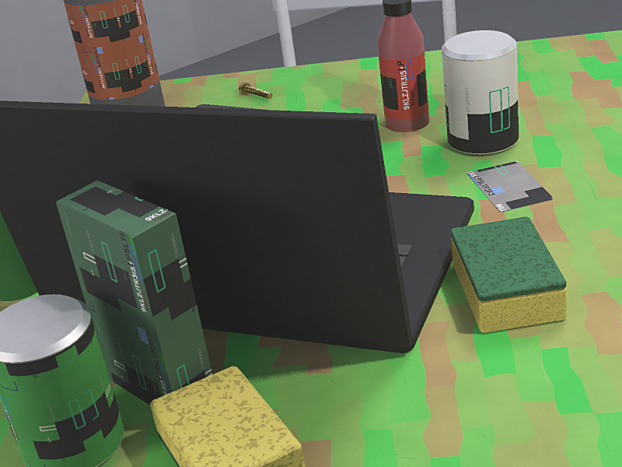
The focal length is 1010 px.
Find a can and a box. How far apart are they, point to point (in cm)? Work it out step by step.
Can: pixel (57, 384), depth ≈ 66.0 cm
Box: pixel (136, 289), depth ≈ 68.5 cm
Gap in the image plane ≈ 7.7 cm
Depth gap = 68.5 - 66.0 = 2.5 cm
Total distance = √(gap in the image plane² + depth gap²) = √(7.7² + 2.5²) = 8.1 cm
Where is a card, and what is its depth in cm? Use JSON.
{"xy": [509, 186], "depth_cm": 97.1}
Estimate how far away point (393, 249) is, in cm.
70.5
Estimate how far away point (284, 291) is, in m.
0.771
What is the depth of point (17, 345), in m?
0.656
